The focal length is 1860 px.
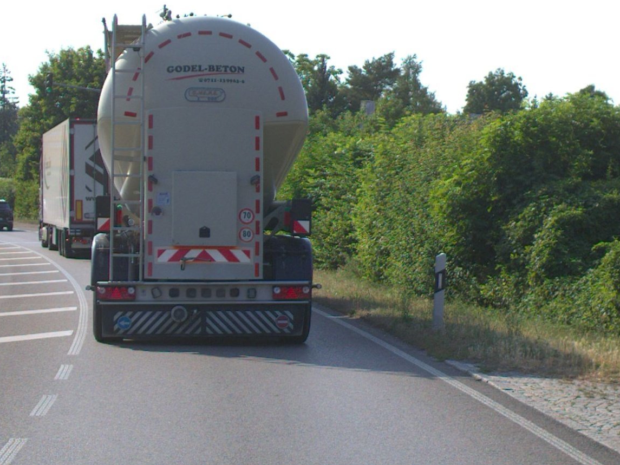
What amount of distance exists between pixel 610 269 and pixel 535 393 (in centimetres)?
1148

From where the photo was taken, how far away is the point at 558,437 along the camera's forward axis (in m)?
13.0

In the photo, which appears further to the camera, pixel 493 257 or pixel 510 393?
pixel 493 257

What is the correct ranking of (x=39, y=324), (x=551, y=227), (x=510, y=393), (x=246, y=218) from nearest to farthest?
(x=510, y=393) → (x=246, y=218) → (x=39, y=324) → (x=551, y=227)

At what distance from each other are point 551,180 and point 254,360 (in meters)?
11.6

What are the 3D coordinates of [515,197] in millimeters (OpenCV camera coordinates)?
(3264, -555, 29445)

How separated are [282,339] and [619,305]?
4720mm

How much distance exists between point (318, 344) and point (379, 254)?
19231mm

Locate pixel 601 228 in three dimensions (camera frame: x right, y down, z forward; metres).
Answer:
(4.40, -0.07, 28.02)

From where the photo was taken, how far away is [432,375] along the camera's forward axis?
17.9 metres

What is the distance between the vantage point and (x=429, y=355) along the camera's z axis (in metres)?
20.5

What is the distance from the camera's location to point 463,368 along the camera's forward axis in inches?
739

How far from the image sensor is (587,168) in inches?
1179

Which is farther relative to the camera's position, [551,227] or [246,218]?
[551,227]

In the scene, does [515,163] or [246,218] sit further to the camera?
[515,163]

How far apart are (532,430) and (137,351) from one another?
745 centimetres

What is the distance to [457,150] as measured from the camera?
32240 mm

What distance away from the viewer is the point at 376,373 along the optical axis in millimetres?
18076

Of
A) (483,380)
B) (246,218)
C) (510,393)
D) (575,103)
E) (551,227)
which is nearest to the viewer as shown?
(510,393)

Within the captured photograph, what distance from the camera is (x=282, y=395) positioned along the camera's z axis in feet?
51.2

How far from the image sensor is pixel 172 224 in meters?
20.7

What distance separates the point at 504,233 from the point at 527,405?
14.7 metres

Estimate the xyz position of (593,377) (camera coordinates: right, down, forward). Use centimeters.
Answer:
(271, 137, 1774)
